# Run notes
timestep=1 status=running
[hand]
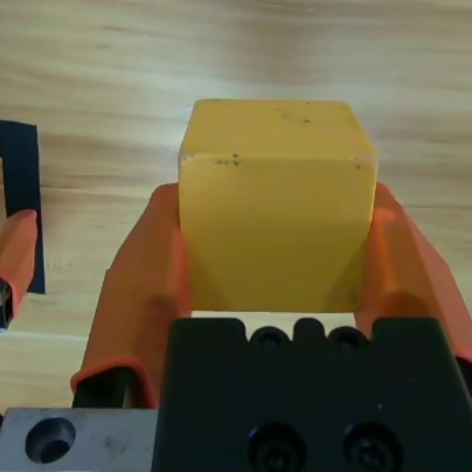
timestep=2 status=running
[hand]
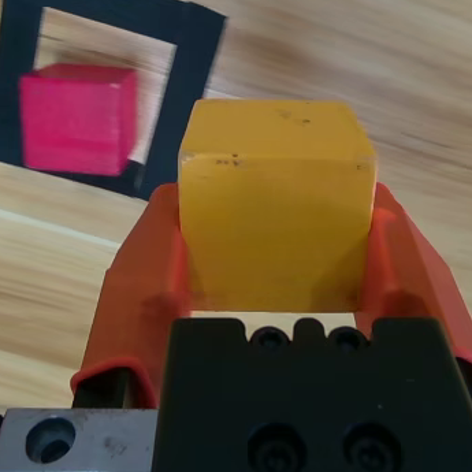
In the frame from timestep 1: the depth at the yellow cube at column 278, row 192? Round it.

Close to 4 in.

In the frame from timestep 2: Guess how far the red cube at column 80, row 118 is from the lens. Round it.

Roughly 9 in.

